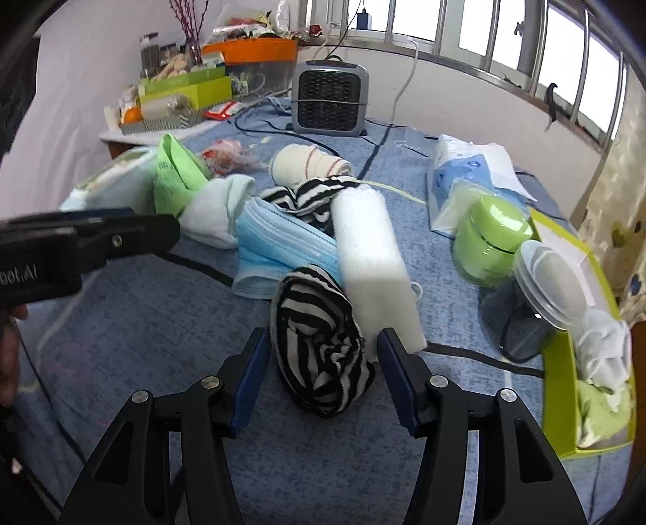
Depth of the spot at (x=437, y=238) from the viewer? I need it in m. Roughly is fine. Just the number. 0.21
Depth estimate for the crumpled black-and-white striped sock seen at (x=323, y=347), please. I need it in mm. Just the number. 109
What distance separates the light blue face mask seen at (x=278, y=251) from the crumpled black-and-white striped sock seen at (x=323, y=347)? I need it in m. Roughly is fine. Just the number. 0.06
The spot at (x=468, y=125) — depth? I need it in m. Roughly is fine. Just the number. 0.49
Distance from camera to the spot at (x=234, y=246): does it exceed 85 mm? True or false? true
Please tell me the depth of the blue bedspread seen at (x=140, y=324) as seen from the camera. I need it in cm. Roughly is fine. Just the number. 13
